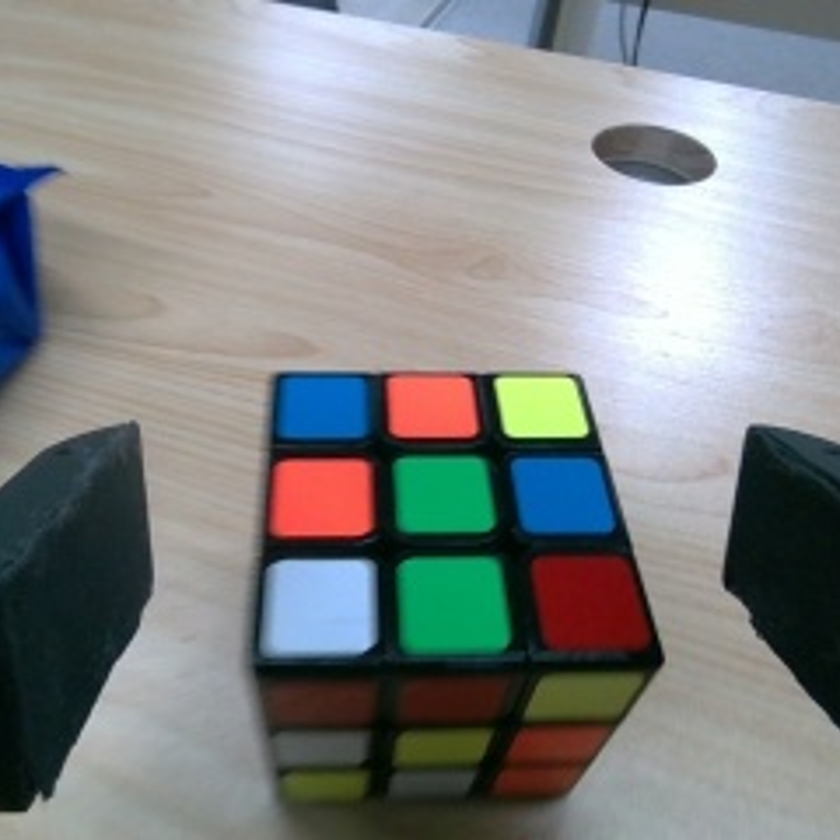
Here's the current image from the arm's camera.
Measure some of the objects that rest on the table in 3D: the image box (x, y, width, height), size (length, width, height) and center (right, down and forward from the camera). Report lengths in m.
- rubik's cube: [252, 374, 410, 428]; [0.054, 0.053, 0.058]; [0.001, 0.033, 0.136] m

